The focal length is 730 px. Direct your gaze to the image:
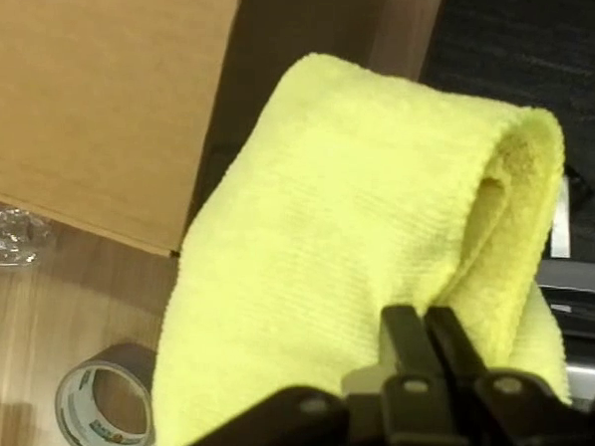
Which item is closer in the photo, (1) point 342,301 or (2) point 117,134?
(1) point 342,301

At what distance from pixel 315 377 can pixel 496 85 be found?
1.106 metres

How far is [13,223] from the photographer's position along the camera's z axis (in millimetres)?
582

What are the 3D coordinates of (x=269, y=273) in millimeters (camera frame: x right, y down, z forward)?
(-7, 12, 173)

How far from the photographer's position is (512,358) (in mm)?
160

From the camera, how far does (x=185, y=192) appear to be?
284mm

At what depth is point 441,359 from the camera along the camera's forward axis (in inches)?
5.67

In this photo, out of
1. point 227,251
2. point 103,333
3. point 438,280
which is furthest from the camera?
point 103,333

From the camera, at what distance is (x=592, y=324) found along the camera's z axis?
677 mm

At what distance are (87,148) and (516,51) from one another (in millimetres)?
1015

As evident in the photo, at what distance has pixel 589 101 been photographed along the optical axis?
115.8 centimetres

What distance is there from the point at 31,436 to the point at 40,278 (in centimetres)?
15.1

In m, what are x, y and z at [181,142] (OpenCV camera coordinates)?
(-0.045, -0.031, 0.282)

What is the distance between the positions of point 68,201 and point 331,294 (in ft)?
0.555

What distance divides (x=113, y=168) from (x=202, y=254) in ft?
0.389

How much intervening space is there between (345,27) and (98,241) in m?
0.292

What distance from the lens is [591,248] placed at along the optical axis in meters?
1.183

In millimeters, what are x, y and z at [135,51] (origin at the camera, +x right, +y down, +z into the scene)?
(-62, -66, 283)

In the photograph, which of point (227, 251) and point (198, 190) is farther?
point (198, 190)

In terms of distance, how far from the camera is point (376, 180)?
0.539 feet

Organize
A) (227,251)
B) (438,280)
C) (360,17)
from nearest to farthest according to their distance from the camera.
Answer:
(438,280) < (227,251) < (360,17)

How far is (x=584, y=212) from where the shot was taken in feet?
3.869

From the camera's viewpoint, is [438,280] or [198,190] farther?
[198,190]
